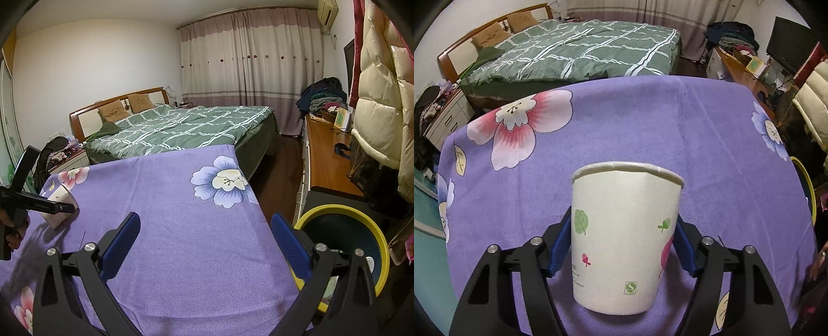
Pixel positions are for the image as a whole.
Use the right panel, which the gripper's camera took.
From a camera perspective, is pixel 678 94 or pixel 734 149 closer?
pixel 734 149

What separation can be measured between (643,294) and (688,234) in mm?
44

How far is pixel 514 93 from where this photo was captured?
0.701 metres

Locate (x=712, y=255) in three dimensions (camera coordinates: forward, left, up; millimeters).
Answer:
(61, -46, -42)

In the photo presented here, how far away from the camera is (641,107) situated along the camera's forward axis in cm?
18.3

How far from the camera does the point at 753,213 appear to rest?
13.1cm

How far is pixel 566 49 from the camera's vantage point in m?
0.690

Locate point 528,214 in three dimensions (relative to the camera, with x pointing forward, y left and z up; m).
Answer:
(0.125, 0.083, -0.040)

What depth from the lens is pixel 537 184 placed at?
0.139 m

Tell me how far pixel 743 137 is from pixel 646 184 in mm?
212

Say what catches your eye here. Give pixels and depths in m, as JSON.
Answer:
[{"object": "bed", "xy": [579, 49], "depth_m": 0.683}, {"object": "paper cup", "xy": [625, 238], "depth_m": 0.073}]

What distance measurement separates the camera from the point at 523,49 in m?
0.801

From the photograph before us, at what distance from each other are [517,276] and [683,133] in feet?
0.753

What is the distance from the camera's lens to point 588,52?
0.640 meters

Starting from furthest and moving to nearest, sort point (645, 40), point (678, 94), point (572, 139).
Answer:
1. point (645, 40)
2. point (678, 94)
3. point (572, 139)

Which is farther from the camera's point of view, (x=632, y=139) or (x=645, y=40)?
(x=645, y=40)

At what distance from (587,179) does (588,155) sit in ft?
0.236

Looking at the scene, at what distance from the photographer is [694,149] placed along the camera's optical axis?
16.5 centimetres
